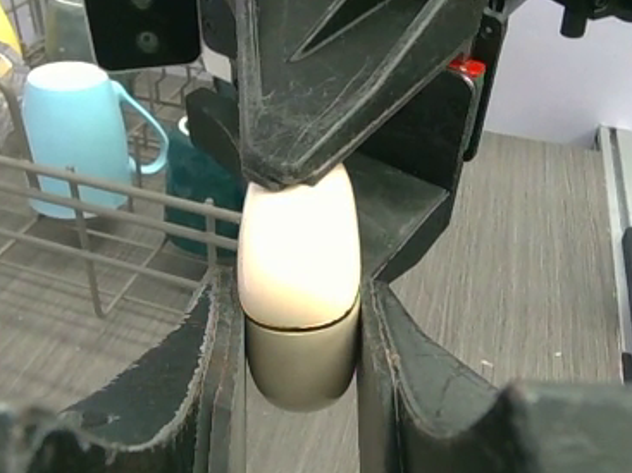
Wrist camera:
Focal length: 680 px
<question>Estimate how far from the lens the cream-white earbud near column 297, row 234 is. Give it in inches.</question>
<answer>About 4.7 inches.</answer>
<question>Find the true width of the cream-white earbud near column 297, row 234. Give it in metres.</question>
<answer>0.021 metres wide.</answer>
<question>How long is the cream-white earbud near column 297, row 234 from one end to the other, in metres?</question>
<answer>Roughly 0.042 metres.</answer>
